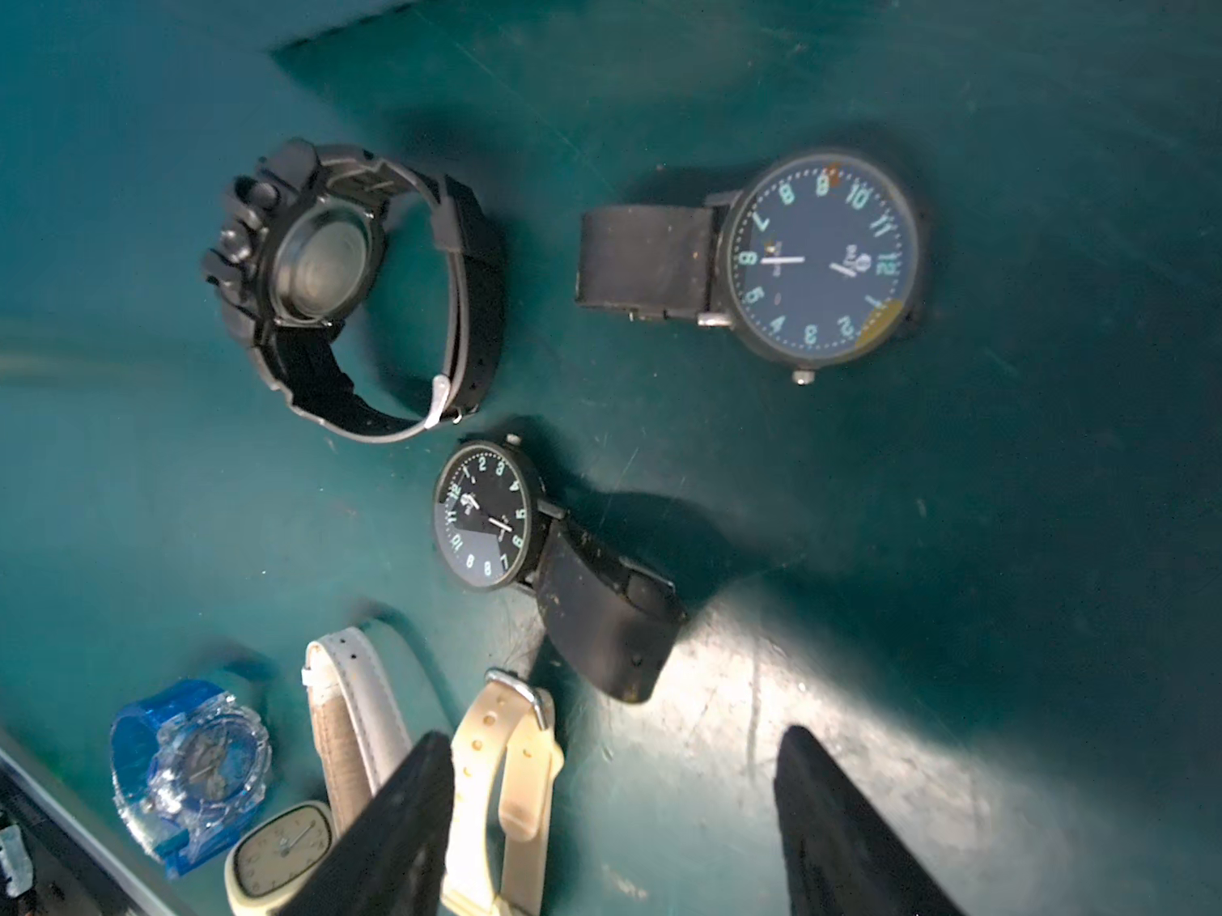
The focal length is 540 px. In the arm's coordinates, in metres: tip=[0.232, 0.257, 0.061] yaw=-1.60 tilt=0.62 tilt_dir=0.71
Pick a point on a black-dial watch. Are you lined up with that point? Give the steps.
Black-dial watch: at (488, 518)
Going straight down, the gripper lands at: (690, 669)
Gap right in the picture ~ -0.054 m
Gap up in the picture ~ 0.035 m
Picture right, in the arm's axes = (cos(yaw), sin(yaw)) = (cos(-1.60), sin(-1.60)) = (-0.029, -1.000)
Picture up, in the arm's axes = (-sin(yaw), cos(yaw)) = (1.000, -0.029)
Move = gap right * picture right + gap up * picture up = -0.054 * (-0.029, -1.000) + 0.035 * (1.000, -0.029) = (0.037, 0.053) m
Goal = tip + move = (0.232, 0.257) + (0.037, 0.053) = (0.269, 0.310) m
Distance to move = sqrt(0.037**2 + 0.053**2) = 0.065 m
Lined up (within 0.02 m)? 0.065 >= 0.02, so no
